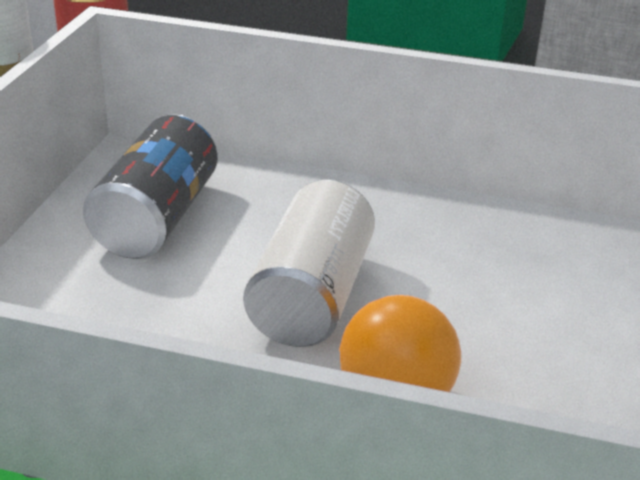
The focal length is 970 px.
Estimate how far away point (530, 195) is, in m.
0.825
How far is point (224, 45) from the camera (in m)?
0.822
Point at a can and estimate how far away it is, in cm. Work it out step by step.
Location: (151, 187)
Opposite edges: (120, 158), (183, 214)
Size in pixels = sqrt((183 - 120)**2 + (214 - 158)**2) = 84 px
Real size ~ 6.3 cm
Depth = focal length * real size / size in pixels = 970 * 6.3 / 84 = 72.8 cm
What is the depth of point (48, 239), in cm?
76.0
